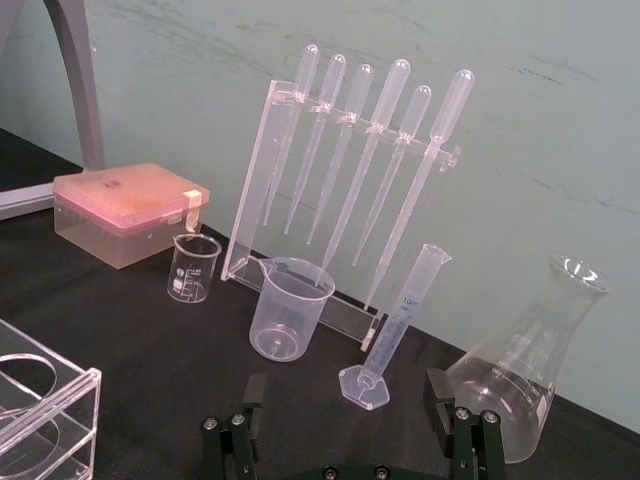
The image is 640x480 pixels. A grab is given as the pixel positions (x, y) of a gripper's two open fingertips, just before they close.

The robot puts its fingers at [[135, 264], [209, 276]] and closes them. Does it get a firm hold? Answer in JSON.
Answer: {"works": false, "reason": "finger_hits_object"}

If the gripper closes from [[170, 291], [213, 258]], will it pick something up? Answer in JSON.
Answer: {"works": false, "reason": "blocked"}

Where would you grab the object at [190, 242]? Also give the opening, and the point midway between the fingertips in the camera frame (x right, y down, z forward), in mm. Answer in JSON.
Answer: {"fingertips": [[148, 269], [224, 292]], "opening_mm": 66, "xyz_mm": [-117, 30, 336]}

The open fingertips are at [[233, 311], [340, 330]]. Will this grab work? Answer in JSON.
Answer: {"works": false, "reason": "blocked"}

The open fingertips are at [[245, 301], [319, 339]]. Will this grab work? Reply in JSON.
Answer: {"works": true}

